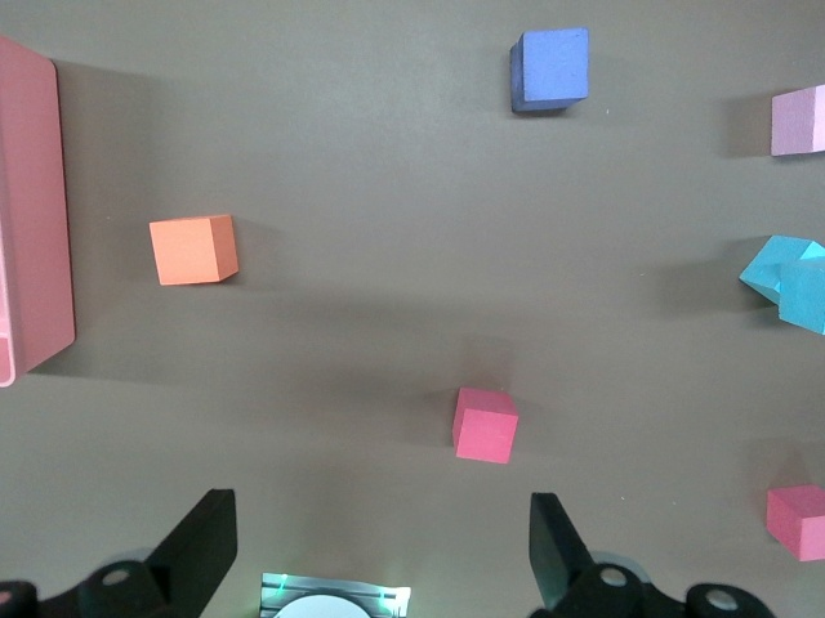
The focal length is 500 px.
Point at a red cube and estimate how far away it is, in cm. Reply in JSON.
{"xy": [486, 426], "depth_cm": 53.5}
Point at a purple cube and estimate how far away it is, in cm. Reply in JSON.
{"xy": [551, 67], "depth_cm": 44.7}
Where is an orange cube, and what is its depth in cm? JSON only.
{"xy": [195, 249], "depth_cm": 48.1}
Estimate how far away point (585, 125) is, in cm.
51.7
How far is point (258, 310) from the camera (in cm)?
56.2
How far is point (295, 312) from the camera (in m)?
0.562
